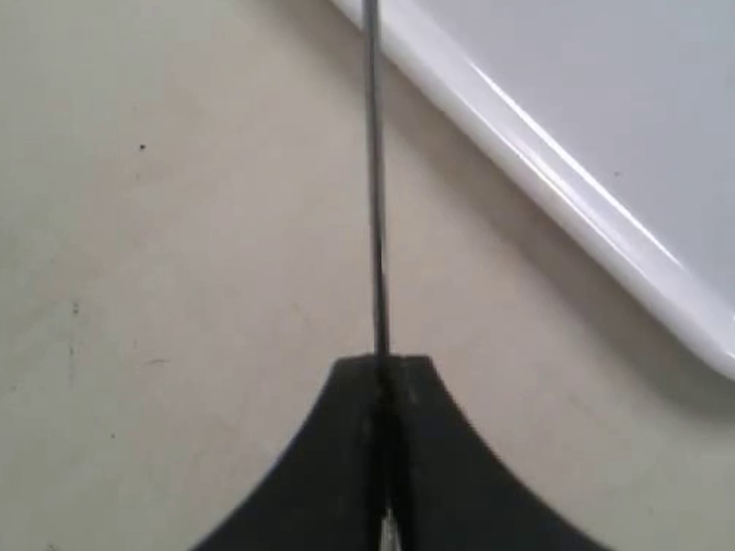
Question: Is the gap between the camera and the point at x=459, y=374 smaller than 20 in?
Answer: Yes.

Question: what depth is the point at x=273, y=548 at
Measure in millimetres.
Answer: 69 mm.

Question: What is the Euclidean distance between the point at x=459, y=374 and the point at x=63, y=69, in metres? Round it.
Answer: 0.15 m.

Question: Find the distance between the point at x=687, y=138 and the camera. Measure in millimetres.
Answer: 207 mm.

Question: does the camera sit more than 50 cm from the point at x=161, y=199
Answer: No.

